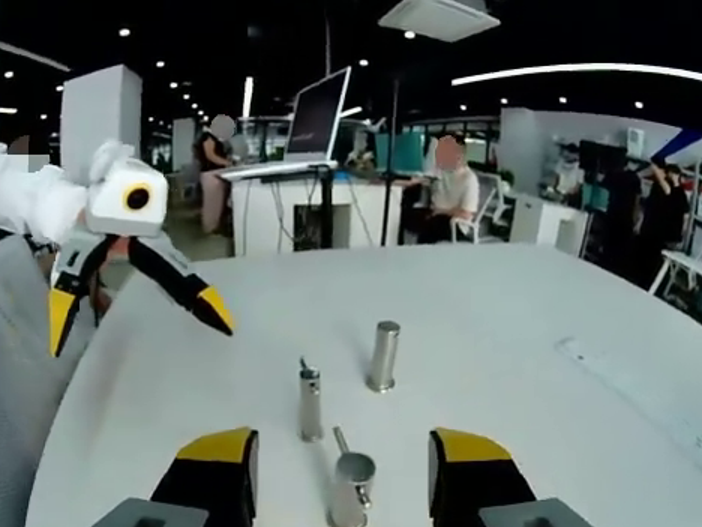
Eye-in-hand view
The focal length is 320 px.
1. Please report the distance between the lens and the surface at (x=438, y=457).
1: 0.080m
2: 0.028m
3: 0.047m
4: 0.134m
1
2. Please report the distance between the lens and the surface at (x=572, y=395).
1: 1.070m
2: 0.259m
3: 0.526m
2
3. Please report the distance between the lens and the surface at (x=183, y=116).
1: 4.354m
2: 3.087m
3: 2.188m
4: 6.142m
1
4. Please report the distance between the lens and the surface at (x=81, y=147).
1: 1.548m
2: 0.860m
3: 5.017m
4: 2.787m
4
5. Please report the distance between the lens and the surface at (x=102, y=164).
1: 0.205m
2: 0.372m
1
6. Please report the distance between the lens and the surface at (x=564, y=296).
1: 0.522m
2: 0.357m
1
